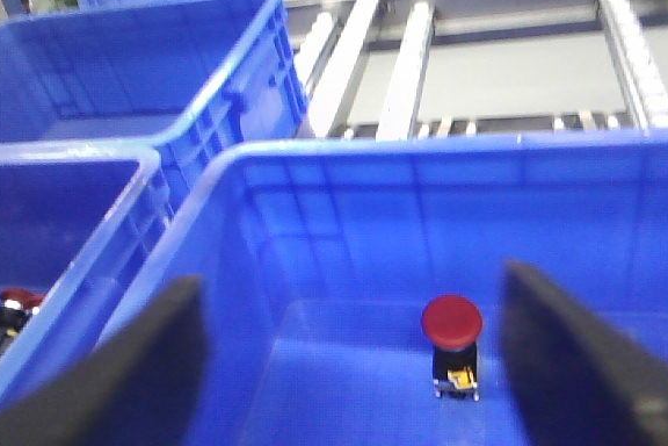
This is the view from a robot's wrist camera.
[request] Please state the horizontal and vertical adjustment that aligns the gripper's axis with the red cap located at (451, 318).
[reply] Aligning the claw with the red cap located at (451, 318) in the tool frame takes 6.7 cm right and 15.1 cm down.
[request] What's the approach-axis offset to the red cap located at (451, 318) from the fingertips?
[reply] The red cap located at (451, 318) is 20.1 cm ahead.
